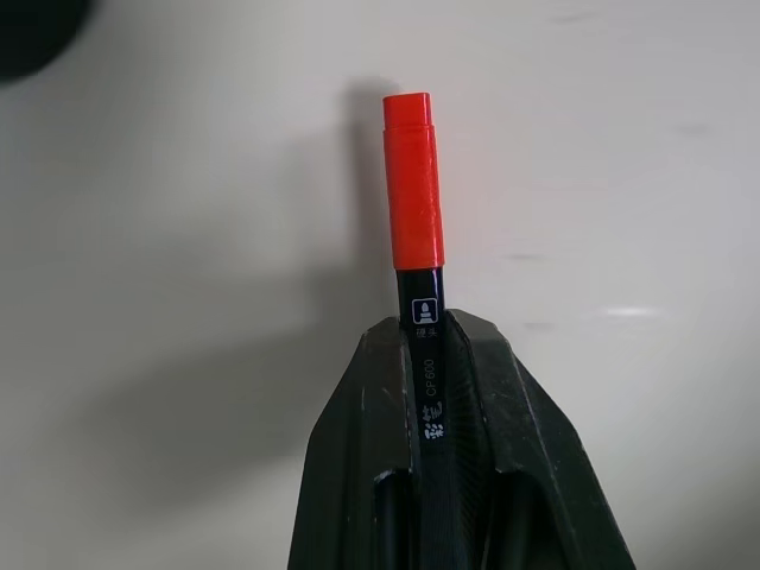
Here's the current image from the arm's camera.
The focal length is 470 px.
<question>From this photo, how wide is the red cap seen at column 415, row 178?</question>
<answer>1.0 centimetres.</answer>
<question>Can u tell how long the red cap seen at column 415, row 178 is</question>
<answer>3.4 centimetres.</answer>
